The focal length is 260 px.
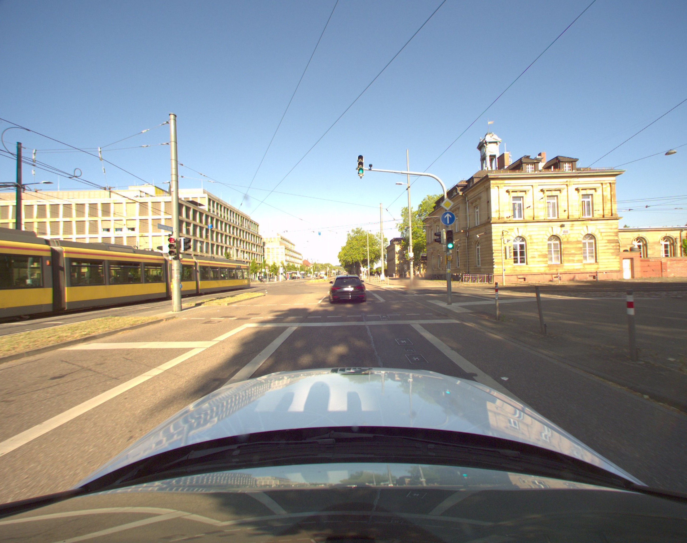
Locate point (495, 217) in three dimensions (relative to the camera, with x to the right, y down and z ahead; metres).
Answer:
(14.13, -5.02, 24.71)

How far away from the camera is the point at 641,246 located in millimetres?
30446

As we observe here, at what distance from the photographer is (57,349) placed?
17.9 feet

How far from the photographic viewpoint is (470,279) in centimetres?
2800

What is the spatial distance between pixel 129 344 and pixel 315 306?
6.95 meters

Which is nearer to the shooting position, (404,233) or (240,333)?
(240,333)

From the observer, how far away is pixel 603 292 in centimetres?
1376

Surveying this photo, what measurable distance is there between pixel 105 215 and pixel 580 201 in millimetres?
82291

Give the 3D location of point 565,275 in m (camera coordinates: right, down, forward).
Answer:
(20.75, 0.50, 24.58)

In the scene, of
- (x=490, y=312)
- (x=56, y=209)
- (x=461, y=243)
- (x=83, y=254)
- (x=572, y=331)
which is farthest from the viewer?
(x=56, y=209)

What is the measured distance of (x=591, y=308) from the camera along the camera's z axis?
8.25 m

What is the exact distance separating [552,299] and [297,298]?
13.1 m

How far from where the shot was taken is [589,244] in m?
24.9

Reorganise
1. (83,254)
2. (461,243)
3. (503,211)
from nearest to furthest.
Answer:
1. (83,254)
2. (503,211)
3. (461,243)

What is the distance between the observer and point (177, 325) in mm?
8107

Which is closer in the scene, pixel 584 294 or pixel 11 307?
pixel 11 307

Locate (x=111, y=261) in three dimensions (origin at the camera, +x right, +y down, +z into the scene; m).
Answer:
(-12.39, -0.43, 13.42)

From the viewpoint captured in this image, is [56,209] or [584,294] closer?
[584,294]

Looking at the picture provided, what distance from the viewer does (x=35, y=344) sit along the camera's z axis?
17.6ft

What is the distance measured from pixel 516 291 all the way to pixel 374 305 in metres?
10.1

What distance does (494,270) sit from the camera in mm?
24658

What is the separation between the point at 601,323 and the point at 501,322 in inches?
84.8

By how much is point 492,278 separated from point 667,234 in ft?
80.1
